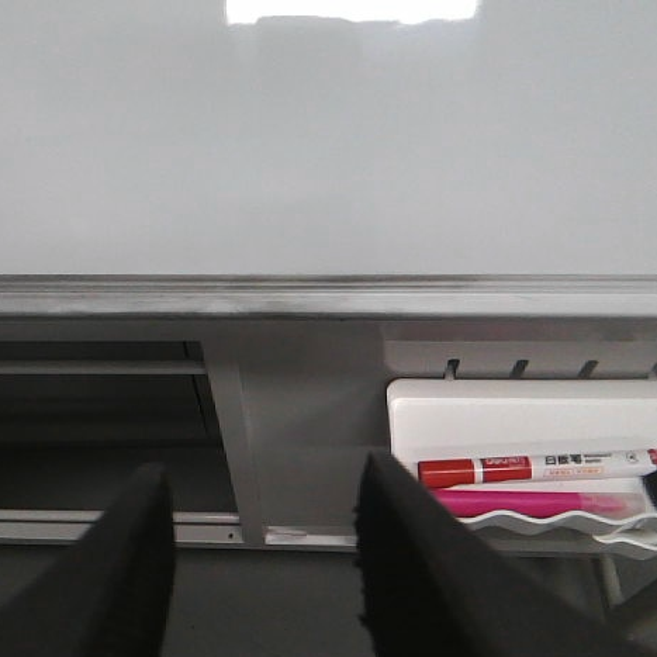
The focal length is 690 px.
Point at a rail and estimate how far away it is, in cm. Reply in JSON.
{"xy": [262, 296], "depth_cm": 30.8}
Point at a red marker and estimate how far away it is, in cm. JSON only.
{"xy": [543, 466], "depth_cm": 40.6}
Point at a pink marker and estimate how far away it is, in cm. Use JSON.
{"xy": [536, 498], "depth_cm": 39.5}
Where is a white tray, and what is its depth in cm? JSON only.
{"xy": [543, 408], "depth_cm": 43.3}
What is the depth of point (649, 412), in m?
0.426
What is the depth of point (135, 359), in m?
0.421
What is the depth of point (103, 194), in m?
0.296
